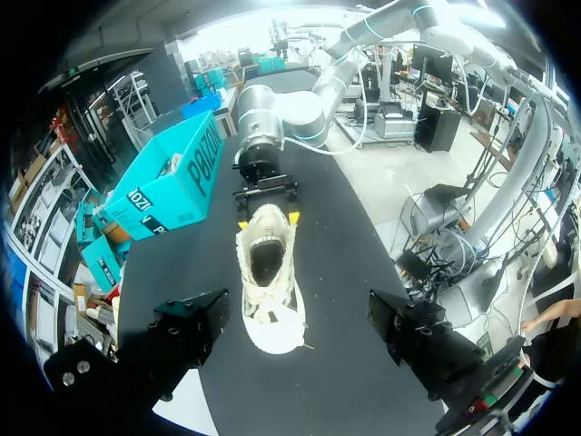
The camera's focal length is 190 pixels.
### How far into the scene is point x=343, y=328, counting from the camera (cm)? Leave out the unit.
26.9

### How far into the scene is point x=312, y=199, counting from the camera (cm)? Leave out the unit.
43.6

### How far into the scene is point x=300, y=328, counting from the camera (cm)? Leave out the unit.
24.4

### How far into the scene is point x=399, y=319, counting from the camera (cm)? Leave out the unit.
6.6

### How far into the scene is point x=396, y=367, counting from the camera (cm)? Leave out the unit.
21.2

### How far into the scene is point x=322, y=152, counting from the camera (cm)? Leave out the unit.
50.7

